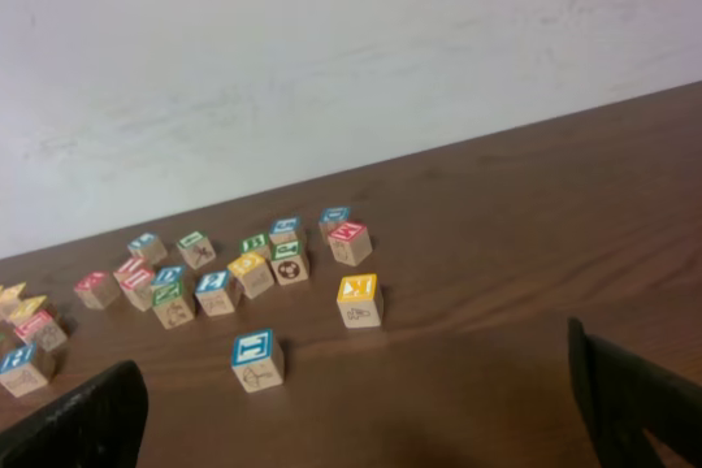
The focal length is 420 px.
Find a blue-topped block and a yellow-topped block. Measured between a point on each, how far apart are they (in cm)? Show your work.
Blue-topped block: at (259, 360), depth ≈ 30.0 cm
Yellow-topped block: at (355, 294), depth ≈ 33.3 cm
Difference in the image plane ≈ 8.1 cm
Depth difference = 33.3 − 30.0 = 3.3 cm
Distance = √(difference in the image plane² + depth difference²) = √(8.1² + 3.3²) = 8.7 cm
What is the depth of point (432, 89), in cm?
57.4
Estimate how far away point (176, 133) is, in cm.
58.7
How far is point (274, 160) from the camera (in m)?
0.613
